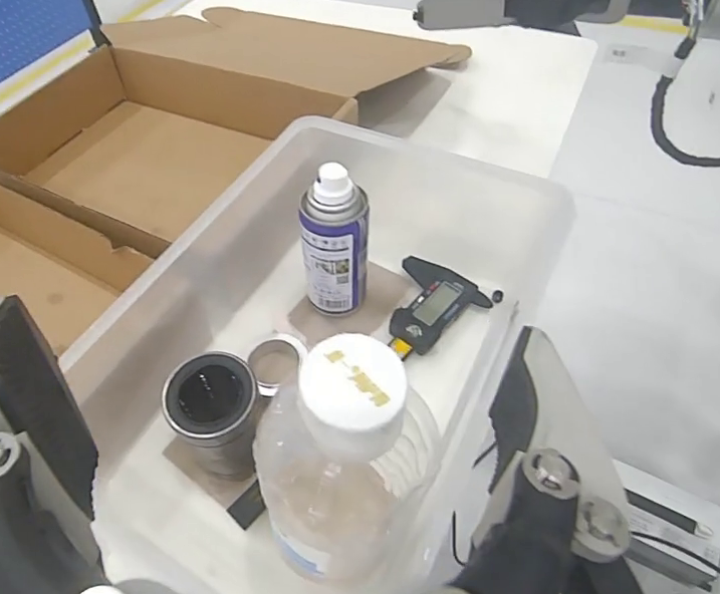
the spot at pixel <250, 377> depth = 25.1 cm
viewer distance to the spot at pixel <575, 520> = 8.3 cm
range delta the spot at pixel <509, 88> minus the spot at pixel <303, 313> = 20.0 cm
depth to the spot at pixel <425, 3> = 28.0 cm
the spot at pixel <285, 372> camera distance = 33.1 cm
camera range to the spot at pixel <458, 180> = 33.6 cm
